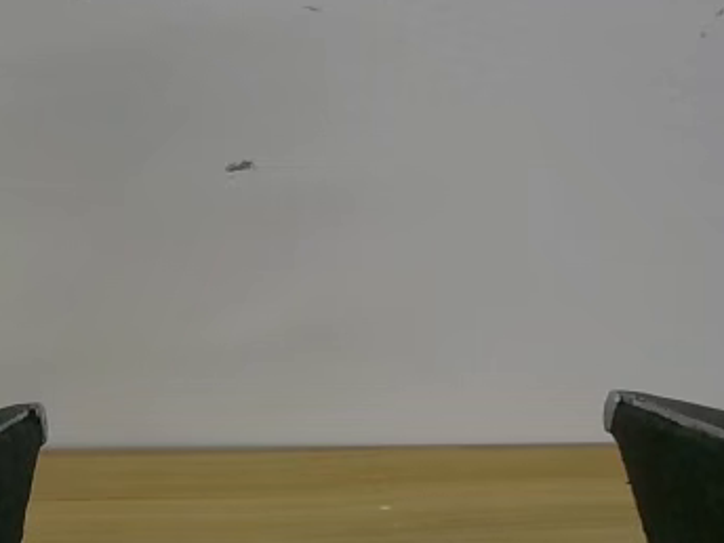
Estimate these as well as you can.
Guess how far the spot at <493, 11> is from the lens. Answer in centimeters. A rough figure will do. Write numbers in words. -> Twenty-six centimetres
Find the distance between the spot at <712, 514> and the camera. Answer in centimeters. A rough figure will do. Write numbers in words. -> Eight centimetres
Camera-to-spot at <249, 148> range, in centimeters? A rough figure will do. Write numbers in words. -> Twenty-six centimetres
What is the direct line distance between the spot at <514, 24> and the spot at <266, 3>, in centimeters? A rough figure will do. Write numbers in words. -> Eight centimetres
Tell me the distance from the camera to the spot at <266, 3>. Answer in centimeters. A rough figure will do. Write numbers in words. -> Twenty-four centimetres
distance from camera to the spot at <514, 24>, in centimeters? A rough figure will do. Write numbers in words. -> Twenty-seven centimetres
